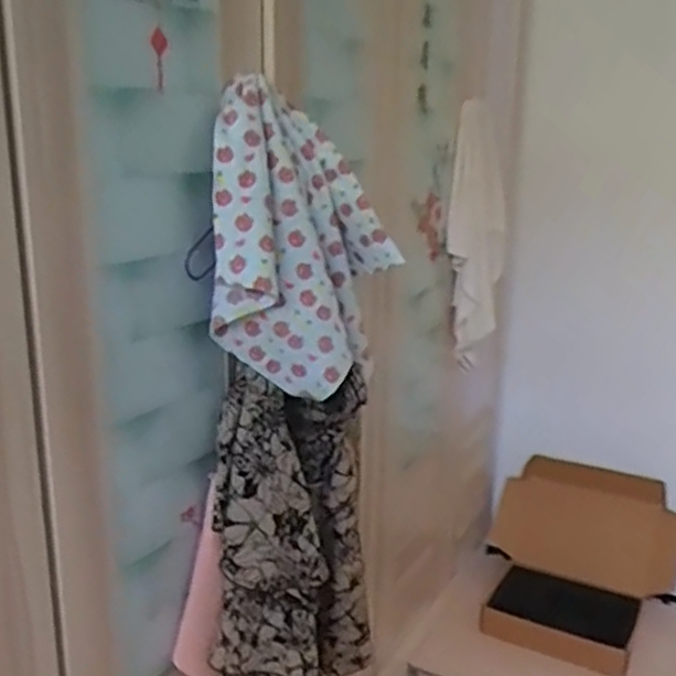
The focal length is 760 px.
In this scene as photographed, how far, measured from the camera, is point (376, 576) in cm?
161.1

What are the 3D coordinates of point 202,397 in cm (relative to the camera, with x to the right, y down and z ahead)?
(-17.9, 7.9, 100.7)

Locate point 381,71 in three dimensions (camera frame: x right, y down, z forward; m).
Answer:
(0.073, -0.452, 1.298)

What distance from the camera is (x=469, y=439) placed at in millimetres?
2040

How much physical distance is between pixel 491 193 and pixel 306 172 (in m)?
0.80

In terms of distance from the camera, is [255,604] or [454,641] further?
[454,641]

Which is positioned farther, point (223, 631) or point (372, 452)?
point (372, 452)

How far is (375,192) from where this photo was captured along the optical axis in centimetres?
142.2

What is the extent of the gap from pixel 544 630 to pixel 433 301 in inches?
36.34

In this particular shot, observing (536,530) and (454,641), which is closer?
(454,641)

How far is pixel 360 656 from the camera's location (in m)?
1.24

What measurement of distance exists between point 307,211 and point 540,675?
1.42 meters

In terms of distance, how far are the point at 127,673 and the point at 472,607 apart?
1.34 meters

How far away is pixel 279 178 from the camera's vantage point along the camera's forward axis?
979mm

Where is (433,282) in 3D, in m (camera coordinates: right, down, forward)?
(0.209, -0.120, 1.670)

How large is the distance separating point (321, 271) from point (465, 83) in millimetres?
914

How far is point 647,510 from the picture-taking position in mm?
2108

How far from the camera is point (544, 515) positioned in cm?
220.7

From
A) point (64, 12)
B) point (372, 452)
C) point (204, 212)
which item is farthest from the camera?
point (372, 452)

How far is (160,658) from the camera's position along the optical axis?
1021 mm

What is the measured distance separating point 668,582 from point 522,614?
426 mm

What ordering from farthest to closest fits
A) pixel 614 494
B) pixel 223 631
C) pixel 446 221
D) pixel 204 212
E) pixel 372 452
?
pixel 614 494 → pixel 446 221 → pixel 372 452 → pixel 223 631 → pixel 204 212

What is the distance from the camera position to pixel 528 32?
80.58 inches
